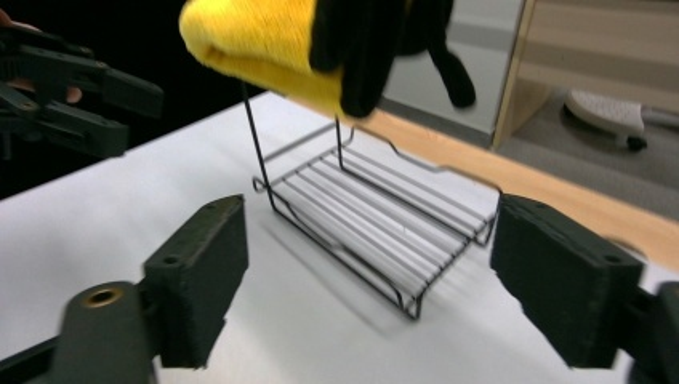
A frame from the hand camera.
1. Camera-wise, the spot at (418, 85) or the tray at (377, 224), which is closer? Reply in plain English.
Of the spot at (418, 85) and the tray at (377, 224), the lower depth value goes to the tray at (377, 224).
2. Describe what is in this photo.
A black wire rack stands on a white tabletop with a wooden edge, with a yellow, fuzzy item and something black above it. Dark gripper jaws appear at the lower left and right, and another black mechanical gripper is at the upper left. Part of an office-like room with a grey floor is visible behind the table.
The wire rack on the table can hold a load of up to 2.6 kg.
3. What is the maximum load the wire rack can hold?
The wire rack can hold up to 2.6 kg.
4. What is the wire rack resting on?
A white tabletop
